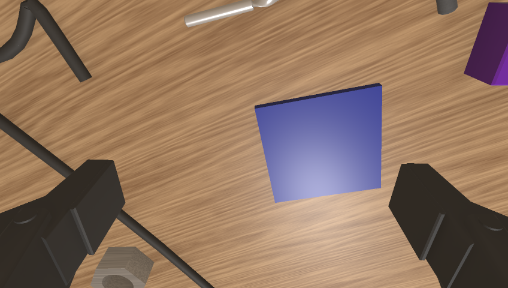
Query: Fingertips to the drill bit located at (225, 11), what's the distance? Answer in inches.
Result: About 3.5 inches.
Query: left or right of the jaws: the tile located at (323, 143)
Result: Right.
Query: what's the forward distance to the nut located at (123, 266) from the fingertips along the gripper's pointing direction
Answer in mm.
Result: About 62 millimetres.
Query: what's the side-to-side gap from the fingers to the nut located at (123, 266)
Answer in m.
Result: 0.100 metres to the left.
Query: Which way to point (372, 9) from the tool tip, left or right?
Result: Right.
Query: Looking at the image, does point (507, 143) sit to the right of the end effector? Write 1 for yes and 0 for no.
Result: 1
